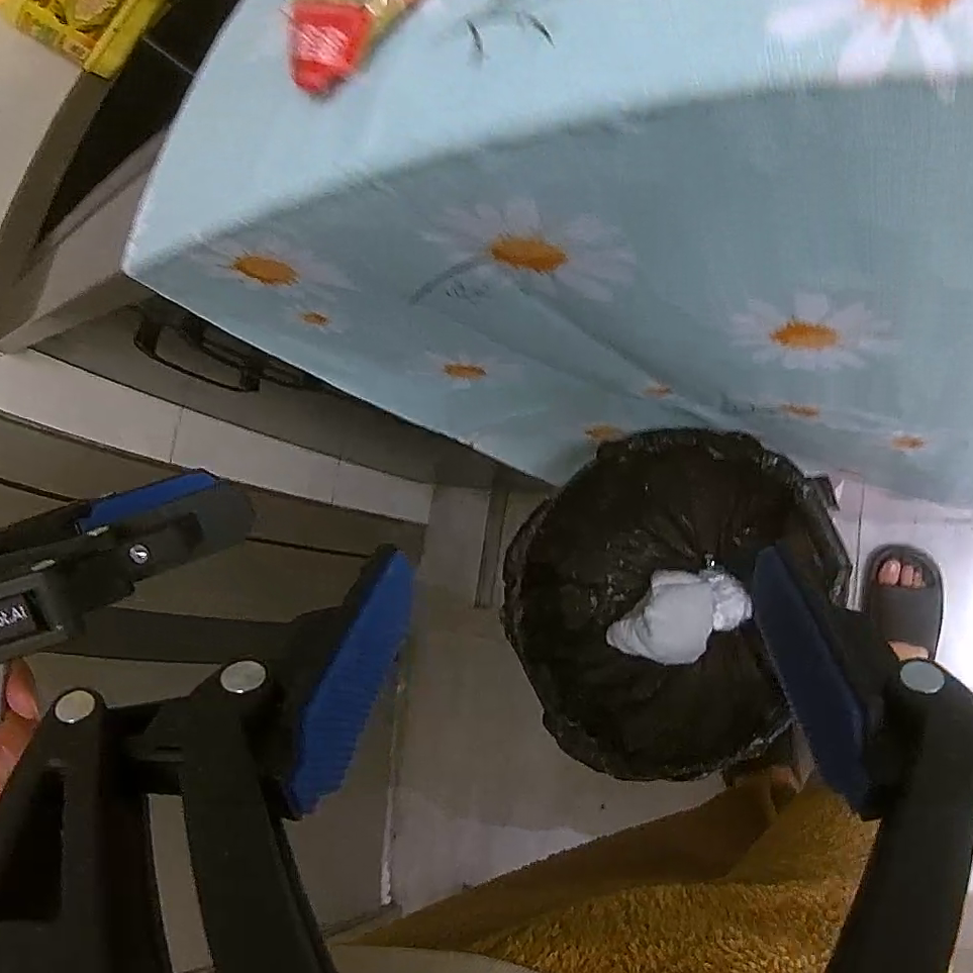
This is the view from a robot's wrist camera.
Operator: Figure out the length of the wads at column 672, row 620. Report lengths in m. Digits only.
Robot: 0.109
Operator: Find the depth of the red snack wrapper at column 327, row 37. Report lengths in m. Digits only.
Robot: 0.150
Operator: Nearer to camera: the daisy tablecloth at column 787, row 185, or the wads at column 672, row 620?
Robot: daisy tablecloth
